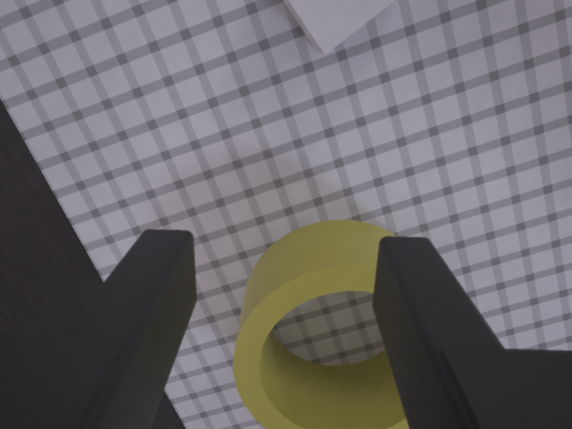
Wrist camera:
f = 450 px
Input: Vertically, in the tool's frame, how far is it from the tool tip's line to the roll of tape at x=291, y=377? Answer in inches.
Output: Down by 4.2 inches
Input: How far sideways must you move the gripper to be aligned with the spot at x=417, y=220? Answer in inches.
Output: Right by 2.5 inches
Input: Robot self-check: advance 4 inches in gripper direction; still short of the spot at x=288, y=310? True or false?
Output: False
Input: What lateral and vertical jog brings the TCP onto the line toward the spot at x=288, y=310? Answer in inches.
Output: Right by 0.0 inches, down by 1.9 inches
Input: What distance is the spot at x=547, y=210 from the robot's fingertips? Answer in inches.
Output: Approx. 6.4 inches
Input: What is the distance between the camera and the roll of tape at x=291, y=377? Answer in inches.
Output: Approx. 8.9 inches
